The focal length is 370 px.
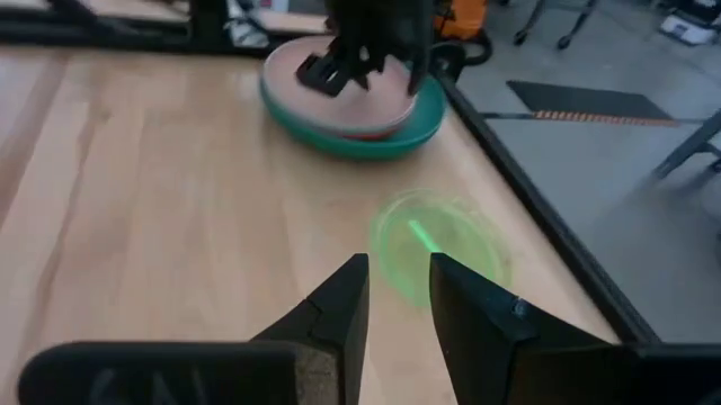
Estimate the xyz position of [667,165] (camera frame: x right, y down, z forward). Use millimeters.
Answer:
(1942, -251, 2291)

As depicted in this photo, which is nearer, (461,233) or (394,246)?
(394,246)

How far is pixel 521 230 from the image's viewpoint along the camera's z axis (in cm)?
43.5

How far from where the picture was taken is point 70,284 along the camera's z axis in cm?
28.5

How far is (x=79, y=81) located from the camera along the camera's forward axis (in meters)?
0.452

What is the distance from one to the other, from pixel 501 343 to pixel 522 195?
1.473 feet

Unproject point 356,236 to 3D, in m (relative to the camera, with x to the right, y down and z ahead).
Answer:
(-0.006, 0.033, 0.377)

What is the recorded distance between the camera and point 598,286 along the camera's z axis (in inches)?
15.09

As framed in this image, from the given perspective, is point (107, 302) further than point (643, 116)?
No

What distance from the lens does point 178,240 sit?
1.087 ft

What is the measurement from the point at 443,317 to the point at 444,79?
602mm

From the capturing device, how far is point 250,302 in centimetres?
30.7

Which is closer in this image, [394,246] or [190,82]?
[394,246]

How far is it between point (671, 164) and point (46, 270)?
298.5 centimetres

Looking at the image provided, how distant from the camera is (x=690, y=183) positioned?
230.7 cm

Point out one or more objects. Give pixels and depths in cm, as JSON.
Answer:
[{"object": "lime plate", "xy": [434, 242], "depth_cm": 39.4}]

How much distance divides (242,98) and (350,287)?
0.478 m

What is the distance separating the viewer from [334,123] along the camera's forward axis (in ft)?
1.346
